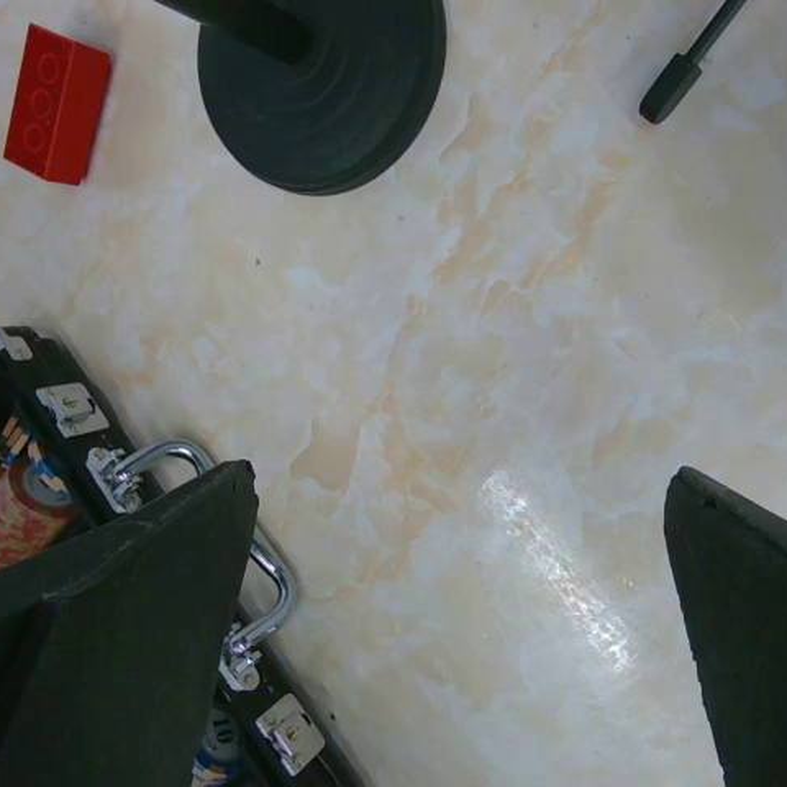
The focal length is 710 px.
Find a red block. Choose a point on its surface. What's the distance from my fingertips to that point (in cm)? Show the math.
Where the fingertips would meet: at (452, 486), depth ~ 14.9 cm
Red block: at (66, 69), depth ~ 31.6 cm
Forward = object depth - fingertip depth = 31.6 - 14.9 = 16.7 cm
Right of the fingertips ~ -17.4 cm
Down from the fingertips ~ -16.5 cm
Distance = sqrt(forward**2 + right**2 + down**2) = sqrt(16.7**2 + (-17.4)**2 + (-16.5)**2) = 29.2 cm
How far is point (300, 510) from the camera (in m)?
0.322
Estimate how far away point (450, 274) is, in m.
0.279
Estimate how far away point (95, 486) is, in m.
0.320
